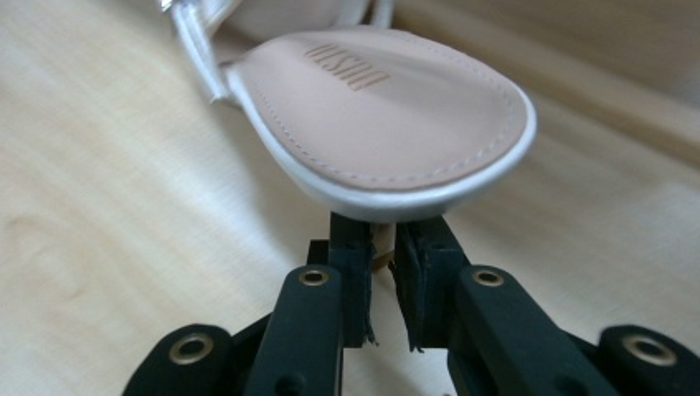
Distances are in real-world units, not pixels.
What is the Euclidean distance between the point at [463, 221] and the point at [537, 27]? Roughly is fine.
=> 12 centimetres.
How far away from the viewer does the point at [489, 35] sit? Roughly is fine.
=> 17 centimetres.
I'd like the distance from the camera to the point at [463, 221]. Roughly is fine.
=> 13 centimetres.
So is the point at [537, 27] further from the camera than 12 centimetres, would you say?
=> Yes.
